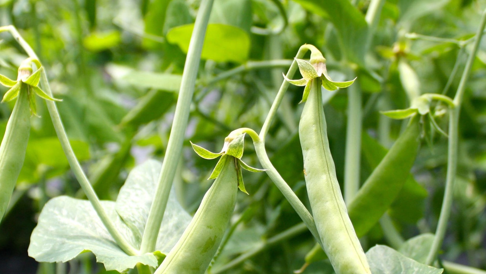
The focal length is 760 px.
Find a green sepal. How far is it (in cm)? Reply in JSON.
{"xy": [400, 113], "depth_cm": 29.0}
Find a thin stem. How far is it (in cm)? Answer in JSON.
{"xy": [181, 110], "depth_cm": 26.8}
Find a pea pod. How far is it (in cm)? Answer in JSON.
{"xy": [329, 196], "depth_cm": 23.1}
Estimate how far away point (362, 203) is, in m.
0.30
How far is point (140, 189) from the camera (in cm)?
30.3
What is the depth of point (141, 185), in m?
0.31
